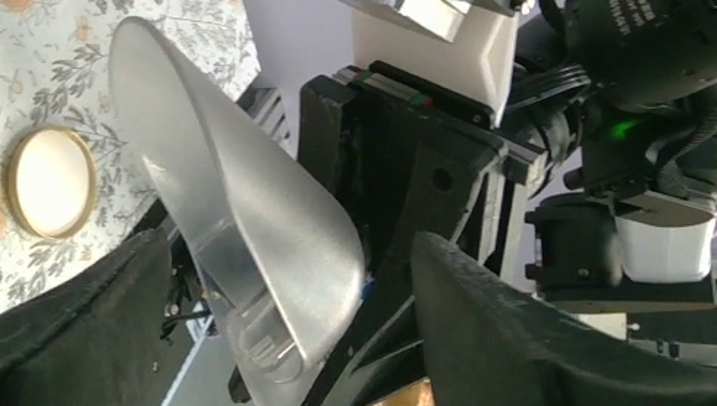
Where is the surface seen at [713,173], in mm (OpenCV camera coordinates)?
(149, -13, 281)

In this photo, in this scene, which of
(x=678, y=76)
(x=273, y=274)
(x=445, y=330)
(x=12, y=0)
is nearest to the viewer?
(x=445, y=330)

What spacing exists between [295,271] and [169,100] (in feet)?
0.179

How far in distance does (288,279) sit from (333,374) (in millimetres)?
47

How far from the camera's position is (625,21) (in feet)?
0.717

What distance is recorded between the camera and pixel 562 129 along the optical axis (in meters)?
0.250

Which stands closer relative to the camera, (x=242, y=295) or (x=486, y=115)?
(x=242, y=295)

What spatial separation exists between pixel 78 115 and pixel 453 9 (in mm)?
405

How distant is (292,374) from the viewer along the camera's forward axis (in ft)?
0.593

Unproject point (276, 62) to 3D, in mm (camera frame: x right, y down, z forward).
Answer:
(-117, -197, 867)

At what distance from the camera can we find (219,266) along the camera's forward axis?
16.1cm

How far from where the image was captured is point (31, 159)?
0.436 meters

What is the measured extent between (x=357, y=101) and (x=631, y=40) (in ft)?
0.313

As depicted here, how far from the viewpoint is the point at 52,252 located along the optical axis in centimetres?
46.2

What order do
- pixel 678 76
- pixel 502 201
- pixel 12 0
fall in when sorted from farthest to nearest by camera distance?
pixel 12 0
pixel 678 76
pixel 502 201

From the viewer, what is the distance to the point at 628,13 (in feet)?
0.713

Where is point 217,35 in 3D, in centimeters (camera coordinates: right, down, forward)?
(-16.7, -19.8, 72.3)

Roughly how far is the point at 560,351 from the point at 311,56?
80.8cm

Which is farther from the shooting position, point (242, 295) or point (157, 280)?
point (242, 295)

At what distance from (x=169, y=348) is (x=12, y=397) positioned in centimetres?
55.8

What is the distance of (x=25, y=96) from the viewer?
0.434 meters

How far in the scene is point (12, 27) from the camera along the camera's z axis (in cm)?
42.2
